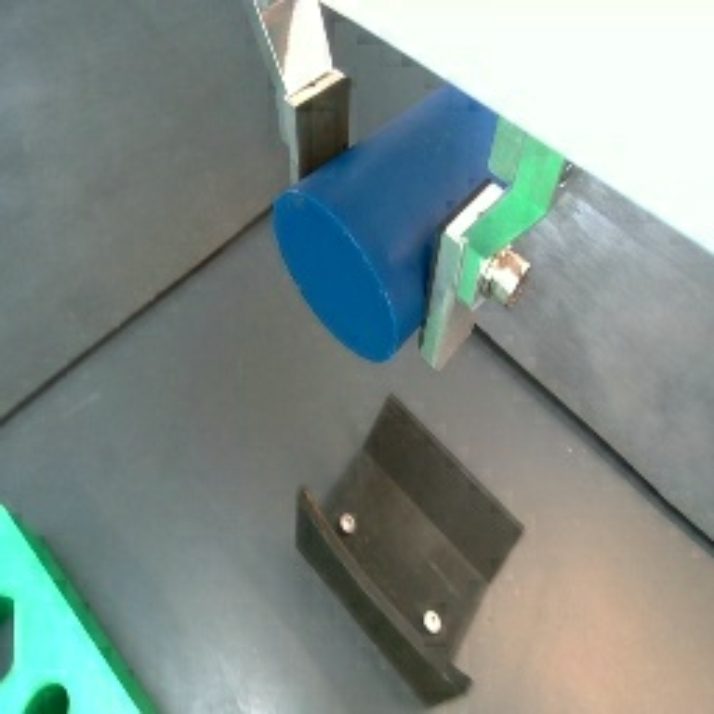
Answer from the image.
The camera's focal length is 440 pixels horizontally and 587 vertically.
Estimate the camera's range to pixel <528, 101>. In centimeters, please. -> The depth is 7.1 cm.
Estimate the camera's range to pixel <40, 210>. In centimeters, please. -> The depth is 33.1 cm.
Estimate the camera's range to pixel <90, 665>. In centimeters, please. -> The depth is 22.8 cm.
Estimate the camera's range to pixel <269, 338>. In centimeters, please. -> The depth is 39.3 cm.
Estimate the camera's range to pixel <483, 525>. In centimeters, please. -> The depth is 31.1 cm.
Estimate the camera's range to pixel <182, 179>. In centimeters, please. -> The depth is 39.6 cm.
